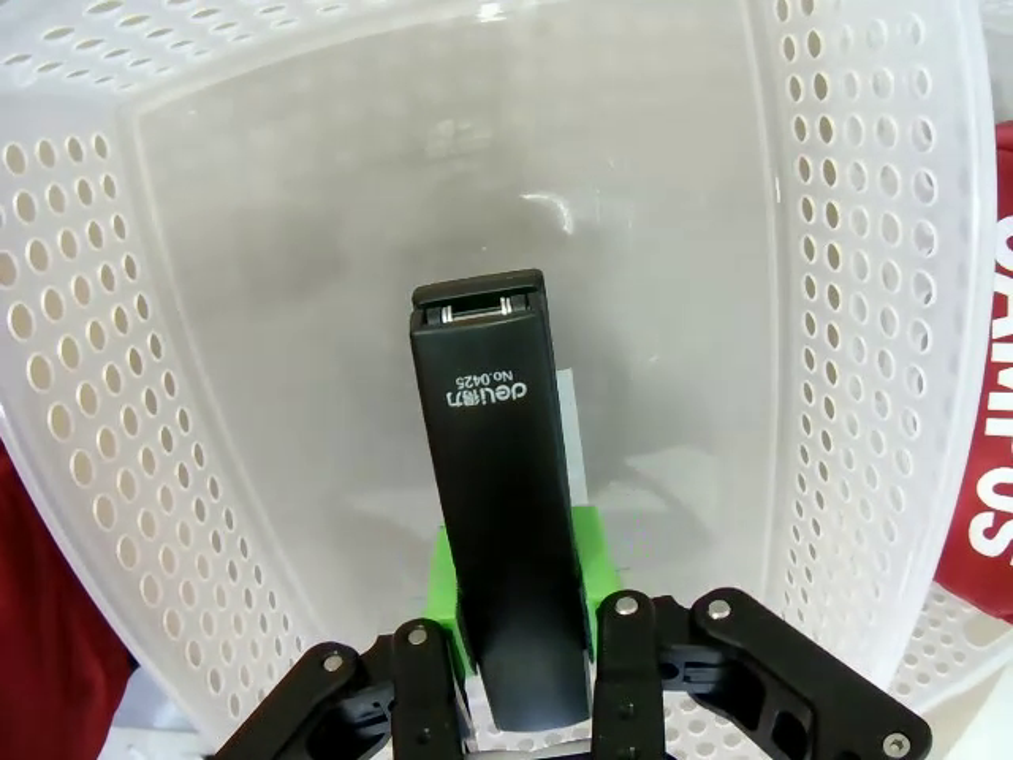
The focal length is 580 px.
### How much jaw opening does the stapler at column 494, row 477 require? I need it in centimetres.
2.7cm.

